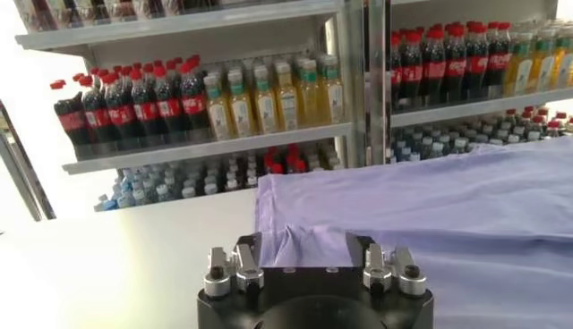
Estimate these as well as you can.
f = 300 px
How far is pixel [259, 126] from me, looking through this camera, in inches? About 36.8 in.
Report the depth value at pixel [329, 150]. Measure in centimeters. 111.8 cm from the camera.
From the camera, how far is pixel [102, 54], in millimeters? I'd estimate 1120 mm.
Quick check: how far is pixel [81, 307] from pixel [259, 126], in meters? Around 0.730 m.
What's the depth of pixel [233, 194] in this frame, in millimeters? Roughly 412 mm from the viewpoint.
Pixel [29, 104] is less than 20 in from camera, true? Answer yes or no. No
